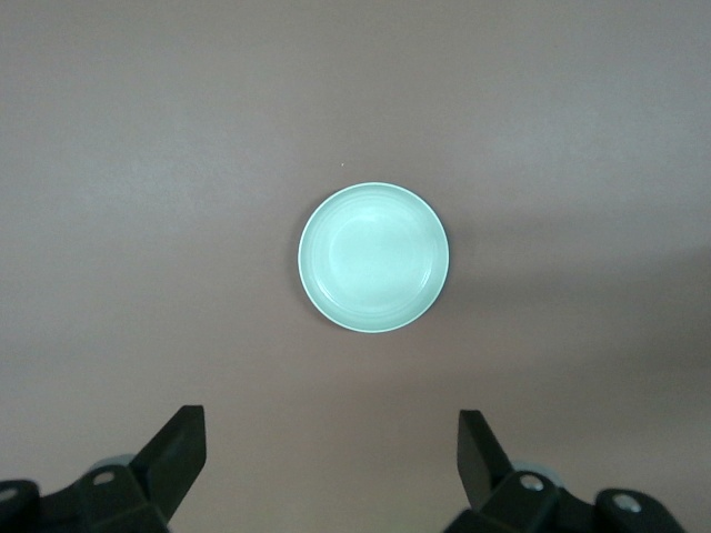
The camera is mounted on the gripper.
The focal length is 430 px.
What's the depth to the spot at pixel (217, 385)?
about 554 mm
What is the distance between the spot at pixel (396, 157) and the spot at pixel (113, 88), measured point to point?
about 338 mm
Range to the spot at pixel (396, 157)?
about 512 mm
